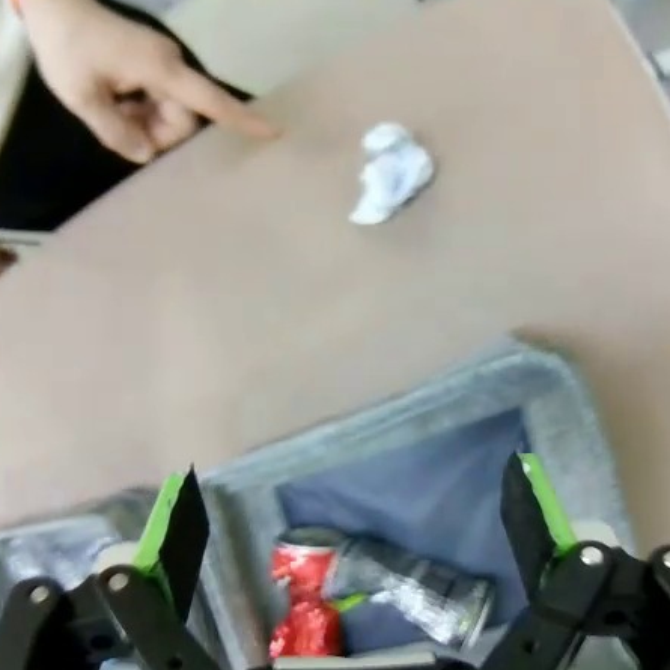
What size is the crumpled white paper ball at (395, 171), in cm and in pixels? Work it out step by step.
Physical size ≈ 6.7 cm
Endpoints: (388, 218), (402, 126)
Size in the image = √((402 - 388)² + (218 - 126)²) = 93 px
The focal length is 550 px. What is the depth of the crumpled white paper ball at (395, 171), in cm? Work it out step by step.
Distance = focal length × physical size / size in the image = 550 × 6.7 / 93 = 39.6 cm
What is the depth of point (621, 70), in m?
0.320
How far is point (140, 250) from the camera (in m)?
0.487
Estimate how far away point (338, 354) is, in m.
0.410
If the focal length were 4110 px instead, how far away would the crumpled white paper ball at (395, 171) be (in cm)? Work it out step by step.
Distance = focal length × physical size / size in the image = 4110 × 6.7 / 93 = 296.1 cm
